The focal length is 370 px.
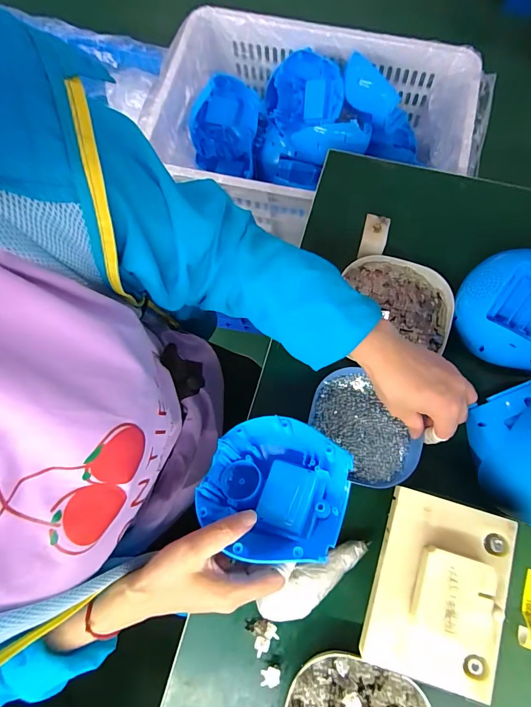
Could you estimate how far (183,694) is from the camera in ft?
2.401

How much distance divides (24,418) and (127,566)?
7.33 inches

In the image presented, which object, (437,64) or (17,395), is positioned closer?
(17,395)

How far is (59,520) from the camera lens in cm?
25.7

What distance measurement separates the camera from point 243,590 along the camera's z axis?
1.003 ft

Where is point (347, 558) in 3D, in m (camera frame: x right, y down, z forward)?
(0.088, 0.216, 0.367)

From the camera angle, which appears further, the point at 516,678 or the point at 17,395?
the point at 516,678

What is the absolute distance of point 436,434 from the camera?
1.179 ft

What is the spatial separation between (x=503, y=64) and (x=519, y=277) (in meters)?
1.829

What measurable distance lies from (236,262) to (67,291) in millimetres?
147

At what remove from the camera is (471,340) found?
16.17 inches

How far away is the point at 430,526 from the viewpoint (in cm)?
31.7

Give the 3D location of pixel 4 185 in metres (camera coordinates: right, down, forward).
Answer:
(-0.121, -0.078, 0.189)

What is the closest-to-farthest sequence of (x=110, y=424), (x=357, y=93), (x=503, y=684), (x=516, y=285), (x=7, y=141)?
1. (x=7, y=141)
2. (x=110, y=424)
3. (x=503, y=684)
4. (x=516, y=285)
5. (x=357, y=93)

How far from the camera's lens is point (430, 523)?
0.317 metres

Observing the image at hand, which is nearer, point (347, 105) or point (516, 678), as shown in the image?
point (516, 678)

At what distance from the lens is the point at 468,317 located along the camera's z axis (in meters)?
0.405

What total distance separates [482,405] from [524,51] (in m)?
1.948

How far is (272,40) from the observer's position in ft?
2.422

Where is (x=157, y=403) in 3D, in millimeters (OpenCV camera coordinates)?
(-92, 45, 327)

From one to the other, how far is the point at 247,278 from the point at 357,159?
1.035ft

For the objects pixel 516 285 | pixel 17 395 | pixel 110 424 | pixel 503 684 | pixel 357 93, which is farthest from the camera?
pixel 357 93

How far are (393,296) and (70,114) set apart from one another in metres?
0.348
